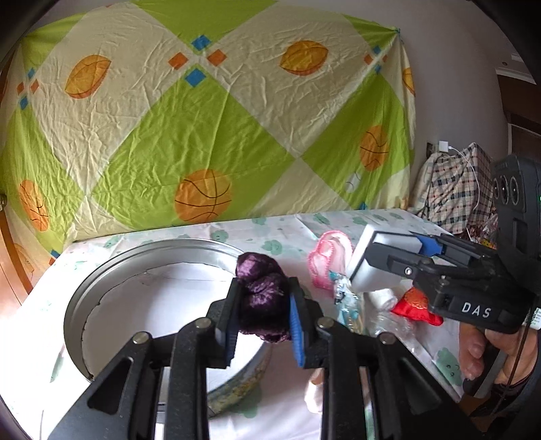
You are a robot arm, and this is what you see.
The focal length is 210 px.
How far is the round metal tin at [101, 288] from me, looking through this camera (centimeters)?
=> 24.1 cm
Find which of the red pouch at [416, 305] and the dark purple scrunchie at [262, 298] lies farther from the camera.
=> the red pouch
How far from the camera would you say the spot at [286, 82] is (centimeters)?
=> 41.4 cm
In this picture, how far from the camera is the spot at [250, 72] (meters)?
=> 0.382 m
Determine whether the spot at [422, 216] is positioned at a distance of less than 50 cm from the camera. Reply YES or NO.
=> NO
